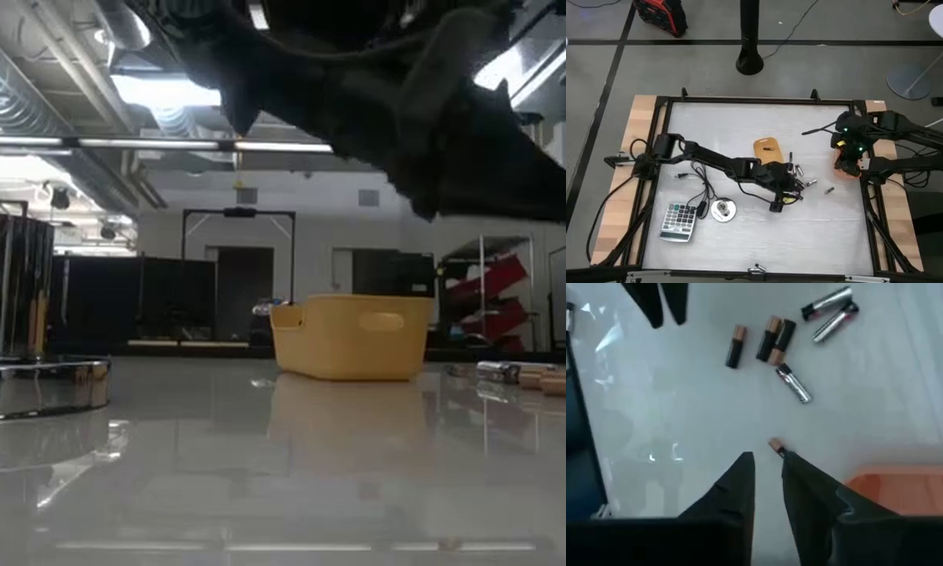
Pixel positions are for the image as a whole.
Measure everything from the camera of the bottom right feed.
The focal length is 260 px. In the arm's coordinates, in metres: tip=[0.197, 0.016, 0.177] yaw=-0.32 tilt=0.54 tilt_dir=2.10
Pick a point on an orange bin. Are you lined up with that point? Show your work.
Orange bin: pixel (919, 491)
Spot straight below the gripper: (825, 440)
Offset right in the picture: about 0.088 m
Offset up in the picture: about -0.045 m
Picture right, in the arm's axes = (cos(yaw), sin(yaw)) = (cos(-0.32), sin(-0.32)) = (0.949, -0.315)
Picture up, in the arm's axes = (-sin(yaw), cos(yaw)) = (0.315, 0.949)
Move = offset right * picture right + offset up * picture up = 0.088 * (0.949, -0.315) + (-0.045) * (0.315, 0.949) = (0.069, -0.070) m
Target = tip + move = (0.197, 0.016) + (0.069, -0.070) = (0.266, -0.054) m
Distance to move = sqrt(0.069^2 + (-0.070)^2) = 0.098 m
Lined up (within 0.02 m)? 0.098 >= 0.02, so no
